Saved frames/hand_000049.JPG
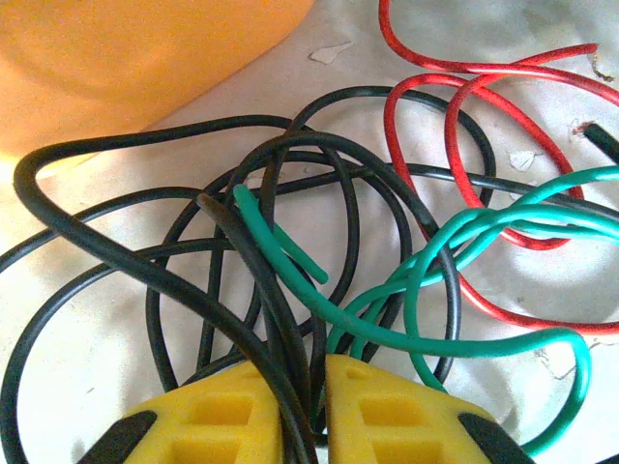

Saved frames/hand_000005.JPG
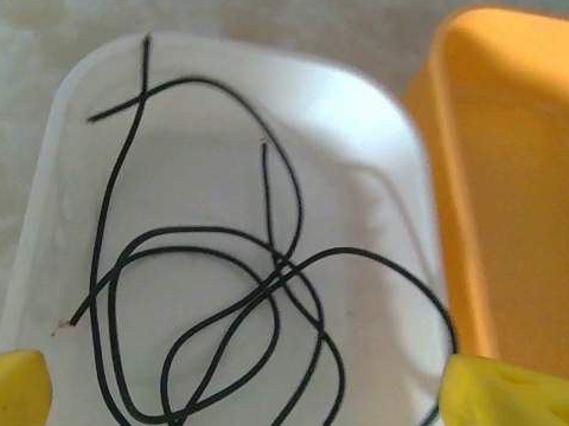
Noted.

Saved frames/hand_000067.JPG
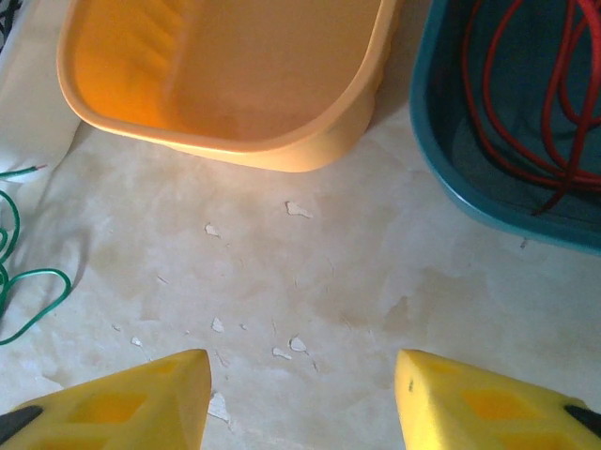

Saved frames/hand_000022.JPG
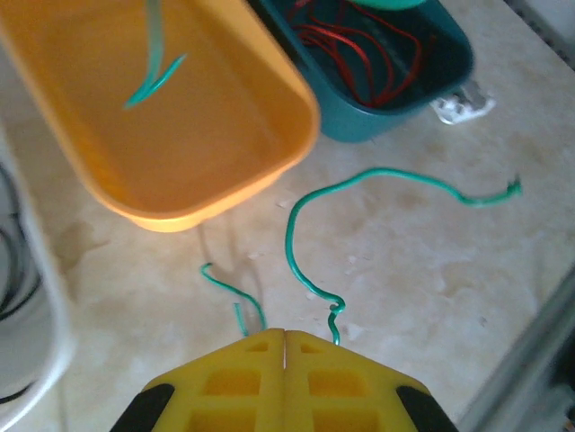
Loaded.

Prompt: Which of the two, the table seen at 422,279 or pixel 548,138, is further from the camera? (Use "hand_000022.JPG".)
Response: pixel 548,138

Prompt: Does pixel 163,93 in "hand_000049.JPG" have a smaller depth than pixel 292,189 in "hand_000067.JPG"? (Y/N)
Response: Y.

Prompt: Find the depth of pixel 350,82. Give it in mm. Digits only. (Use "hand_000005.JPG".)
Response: 227

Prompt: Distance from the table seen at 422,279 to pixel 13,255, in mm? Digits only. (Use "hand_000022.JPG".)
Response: 309

